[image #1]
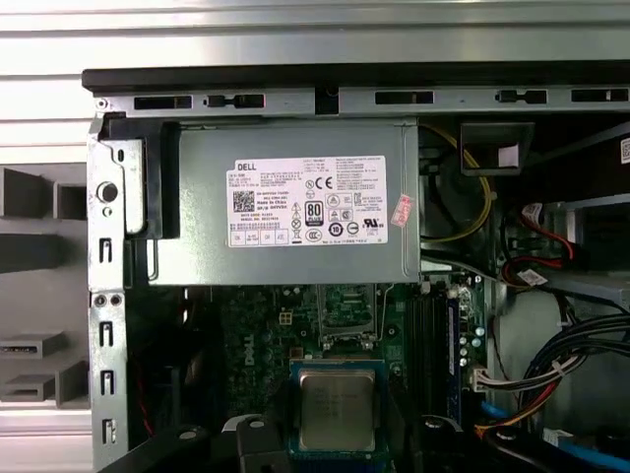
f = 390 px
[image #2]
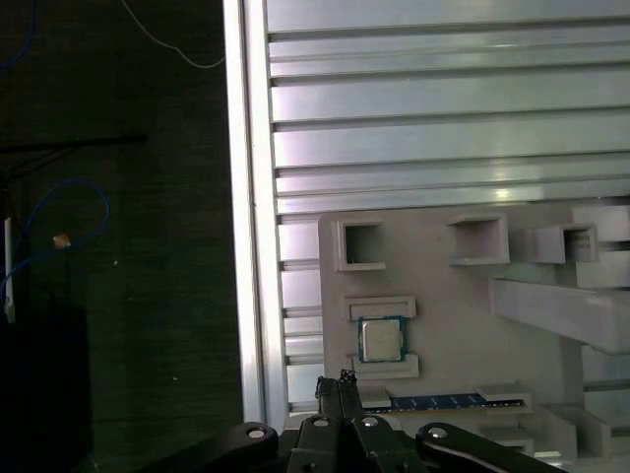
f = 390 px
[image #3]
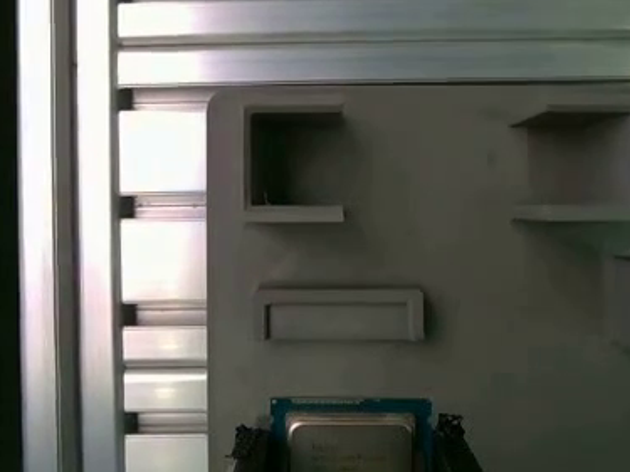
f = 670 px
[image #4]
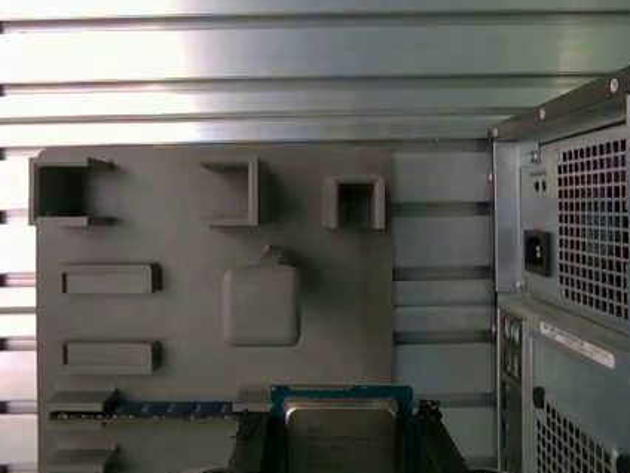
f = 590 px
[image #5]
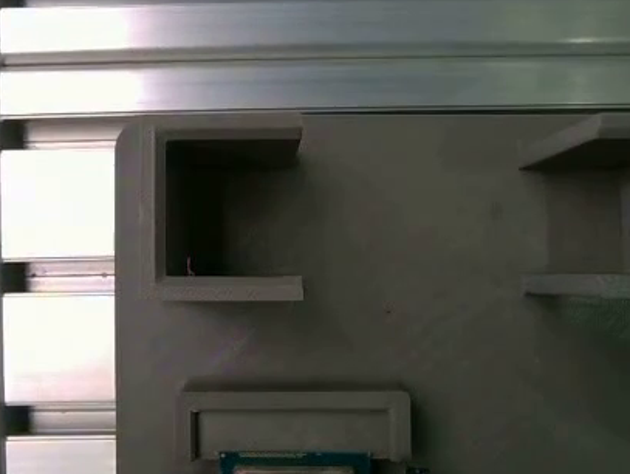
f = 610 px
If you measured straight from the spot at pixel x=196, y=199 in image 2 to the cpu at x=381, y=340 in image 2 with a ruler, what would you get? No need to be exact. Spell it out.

Ninety-nine centimetres

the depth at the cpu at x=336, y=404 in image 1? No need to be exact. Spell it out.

Fifteen centimetres

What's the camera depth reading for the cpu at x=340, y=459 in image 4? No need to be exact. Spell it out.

Fifteen centimetres

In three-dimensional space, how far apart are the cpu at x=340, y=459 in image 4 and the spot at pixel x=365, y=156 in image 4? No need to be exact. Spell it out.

Twenty-three centimetres

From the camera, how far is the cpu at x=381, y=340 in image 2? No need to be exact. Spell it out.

Thirty-one centimetres

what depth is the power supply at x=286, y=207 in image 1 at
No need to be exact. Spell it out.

Nineteen centimetres

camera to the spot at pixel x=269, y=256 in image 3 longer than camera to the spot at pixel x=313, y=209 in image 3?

Yes

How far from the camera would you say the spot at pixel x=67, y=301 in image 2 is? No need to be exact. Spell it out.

One hundred sixteen centimetres

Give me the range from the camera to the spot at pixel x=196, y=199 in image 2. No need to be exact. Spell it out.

One hundred eighteen centimetres

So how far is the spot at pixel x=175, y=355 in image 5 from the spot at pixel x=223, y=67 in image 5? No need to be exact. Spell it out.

Eight centimetres

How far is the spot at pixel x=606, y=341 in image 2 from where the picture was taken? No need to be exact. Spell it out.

Nineteen centimetres

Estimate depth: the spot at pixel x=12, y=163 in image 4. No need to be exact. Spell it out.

Thirty-six centimetres

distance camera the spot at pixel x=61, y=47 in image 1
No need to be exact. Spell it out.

Thirty-five centimetres

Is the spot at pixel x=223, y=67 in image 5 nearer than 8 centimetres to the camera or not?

No

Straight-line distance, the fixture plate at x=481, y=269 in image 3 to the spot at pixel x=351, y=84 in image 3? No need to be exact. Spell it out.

Eight centimetres

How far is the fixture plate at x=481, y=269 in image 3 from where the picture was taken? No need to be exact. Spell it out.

Twenty-four centimetres

